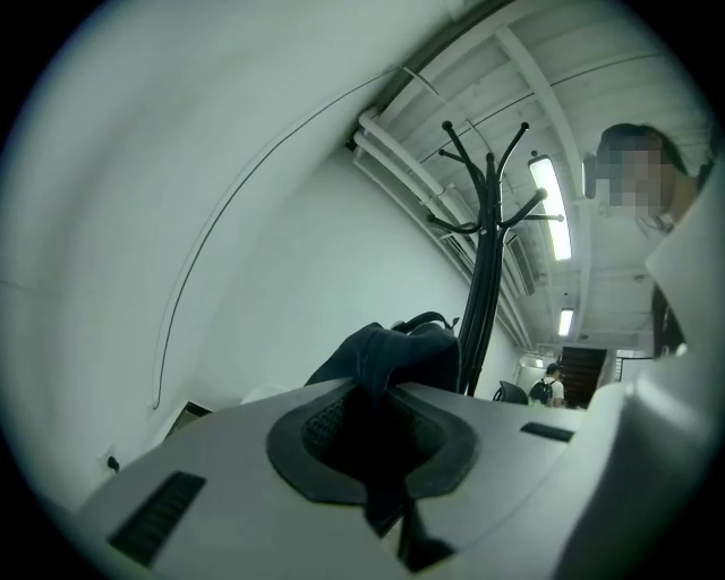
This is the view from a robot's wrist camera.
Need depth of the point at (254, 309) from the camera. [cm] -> roughly 110.1cm
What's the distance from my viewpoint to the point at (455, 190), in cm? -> roughly 155.7cm
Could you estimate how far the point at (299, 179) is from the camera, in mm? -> roughly 1098mm
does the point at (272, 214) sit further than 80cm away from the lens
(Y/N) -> Y
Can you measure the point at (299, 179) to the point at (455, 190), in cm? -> roughly 155.6cm
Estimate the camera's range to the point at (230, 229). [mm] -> roughly 604mm
